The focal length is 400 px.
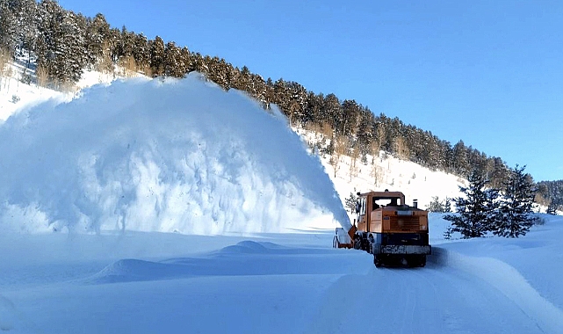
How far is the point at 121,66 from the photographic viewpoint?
185ft

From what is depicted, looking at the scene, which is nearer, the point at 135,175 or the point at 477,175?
the point at 135,175

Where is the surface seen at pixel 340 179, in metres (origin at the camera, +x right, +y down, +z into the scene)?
(9.34, 2.02, 63.34)

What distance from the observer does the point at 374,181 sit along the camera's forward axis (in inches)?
2702

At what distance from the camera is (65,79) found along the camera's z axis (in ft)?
143

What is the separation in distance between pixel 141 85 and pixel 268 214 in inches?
403

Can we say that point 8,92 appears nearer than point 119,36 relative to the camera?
Yes

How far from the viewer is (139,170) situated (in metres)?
13.7

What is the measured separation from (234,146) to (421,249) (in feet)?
28.2

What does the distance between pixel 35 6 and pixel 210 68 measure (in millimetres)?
24731

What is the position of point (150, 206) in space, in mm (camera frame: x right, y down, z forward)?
(-5064, 1512, 15438)

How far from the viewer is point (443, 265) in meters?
12.8

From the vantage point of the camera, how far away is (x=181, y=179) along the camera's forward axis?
629 inches

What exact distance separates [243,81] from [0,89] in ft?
113

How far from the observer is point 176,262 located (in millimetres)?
8359

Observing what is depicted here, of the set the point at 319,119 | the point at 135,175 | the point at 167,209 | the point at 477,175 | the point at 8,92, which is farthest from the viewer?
the point at 319,119

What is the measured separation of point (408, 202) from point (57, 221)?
2441 inches

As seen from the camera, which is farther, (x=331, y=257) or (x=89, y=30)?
(x=89, y=30)

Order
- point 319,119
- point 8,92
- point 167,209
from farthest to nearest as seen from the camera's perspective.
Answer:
1. point 319,119
2. point 8,92
3. point 167,209

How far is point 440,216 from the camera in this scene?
4025 centimetres

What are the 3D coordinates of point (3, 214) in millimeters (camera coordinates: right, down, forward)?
(-7813, 1343, 11195)

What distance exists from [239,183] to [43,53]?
3955 centimetres

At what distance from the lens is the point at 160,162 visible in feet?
49.1
